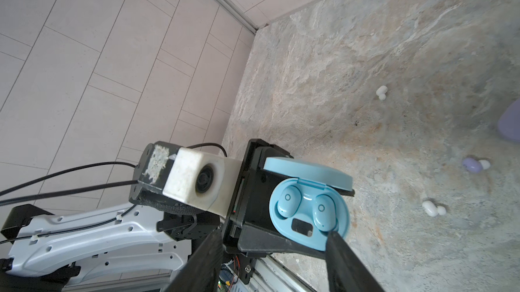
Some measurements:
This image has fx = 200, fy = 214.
1. To slide the white earbud near (381, 92) toward the lilac earbud near (473, 163), which way should I push it, left or right, from the camera's view?
(A) right
(B) left
(A) right
2. If I put my fingers on the right side of the lilac earbud near (473, 163), from the camera's view, are they between the lilac earbud near (473, 163) and the white earbud near (381, 92)?
(A) no
(B) yes
(A) no
3. If the image were displayed upside down on a monitor, which of the lilac earbud near (473, 163) or the white earbud near (381, 92) would a viewer see further up the screen?
(A) the lilac earbud
(B) the white earbud
(A) the lilac earbud
